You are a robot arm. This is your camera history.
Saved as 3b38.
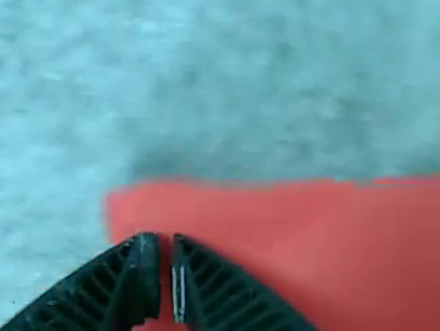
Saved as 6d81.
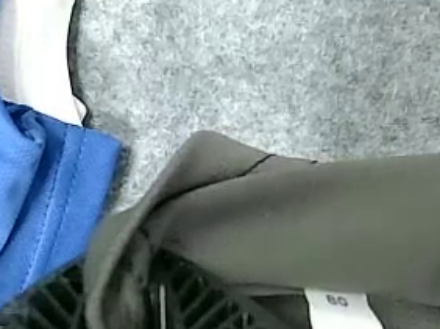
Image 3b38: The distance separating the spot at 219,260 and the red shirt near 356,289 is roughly 3.8 cm.
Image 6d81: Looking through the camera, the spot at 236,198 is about 15.1 cm away.
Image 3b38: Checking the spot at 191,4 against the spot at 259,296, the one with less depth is the spot at 259,296.
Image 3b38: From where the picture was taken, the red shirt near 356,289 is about 13.8 cm away.
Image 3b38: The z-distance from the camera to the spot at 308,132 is 15.0 cm.
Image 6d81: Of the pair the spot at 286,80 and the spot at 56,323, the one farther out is the spot at 286,80.
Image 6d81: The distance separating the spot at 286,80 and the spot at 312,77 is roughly 0.9 cm.
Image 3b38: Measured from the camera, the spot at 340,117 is 15.2 cm away.
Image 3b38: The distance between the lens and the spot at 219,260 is 12.0 cm.
